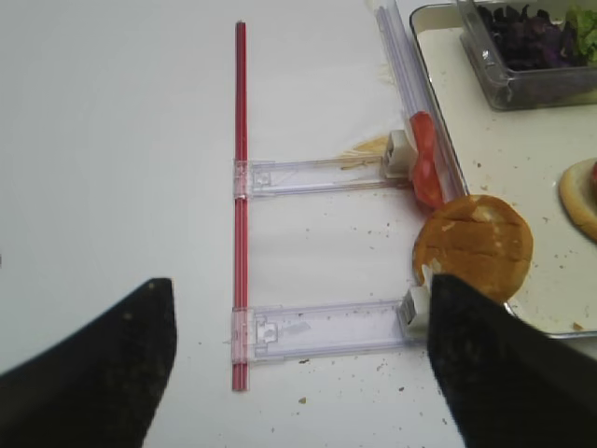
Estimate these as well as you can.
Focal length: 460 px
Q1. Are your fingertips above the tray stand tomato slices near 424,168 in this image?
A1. no

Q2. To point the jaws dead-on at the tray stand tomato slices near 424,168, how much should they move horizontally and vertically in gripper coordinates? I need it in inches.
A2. 3.9 inches right, 1.4 inches down

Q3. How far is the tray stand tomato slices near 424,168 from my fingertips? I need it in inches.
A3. roughly 10.2 inches

